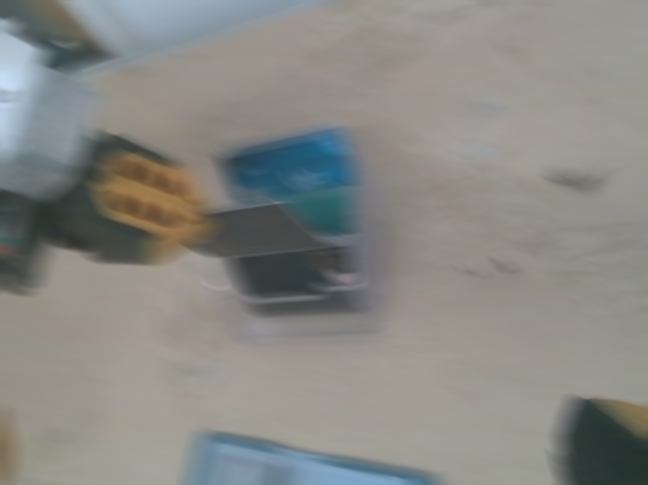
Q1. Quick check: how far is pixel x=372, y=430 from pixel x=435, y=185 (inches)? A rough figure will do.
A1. 7

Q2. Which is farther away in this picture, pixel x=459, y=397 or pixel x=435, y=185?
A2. pixel x=435, y=185

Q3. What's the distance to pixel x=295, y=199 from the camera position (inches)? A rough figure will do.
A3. 15

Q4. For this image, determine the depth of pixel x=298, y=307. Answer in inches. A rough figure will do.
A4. 15

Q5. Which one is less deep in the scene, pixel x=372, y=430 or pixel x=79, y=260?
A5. pixel x=372, y=430

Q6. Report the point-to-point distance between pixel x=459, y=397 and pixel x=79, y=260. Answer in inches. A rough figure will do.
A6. 15

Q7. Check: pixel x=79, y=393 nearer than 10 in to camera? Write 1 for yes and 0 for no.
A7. 0

